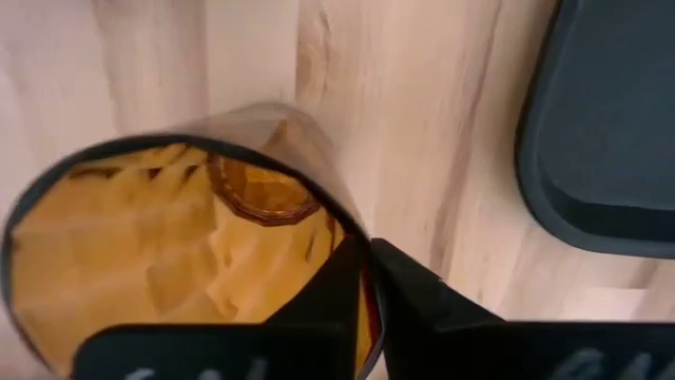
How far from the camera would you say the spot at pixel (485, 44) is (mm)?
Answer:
about 159 mm
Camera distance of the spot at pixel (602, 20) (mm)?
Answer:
about 157 mm
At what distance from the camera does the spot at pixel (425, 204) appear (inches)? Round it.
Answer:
about 8 in
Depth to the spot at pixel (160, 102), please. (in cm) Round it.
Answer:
about 17 cm
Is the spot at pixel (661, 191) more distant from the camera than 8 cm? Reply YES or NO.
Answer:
YES
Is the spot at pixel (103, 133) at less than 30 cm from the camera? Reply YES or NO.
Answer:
YES
